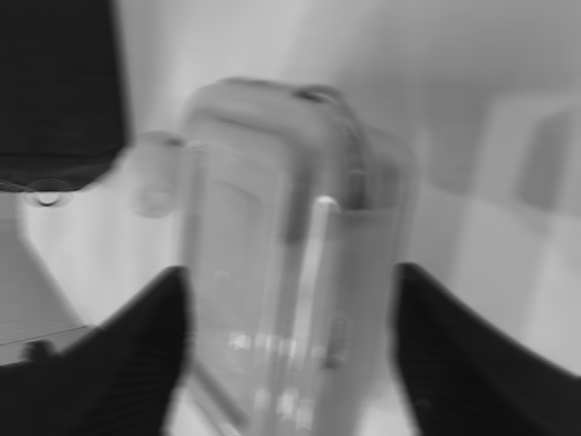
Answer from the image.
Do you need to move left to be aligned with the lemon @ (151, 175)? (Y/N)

Y.

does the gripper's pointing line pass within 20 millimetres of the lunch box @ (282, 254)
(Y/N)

Y.

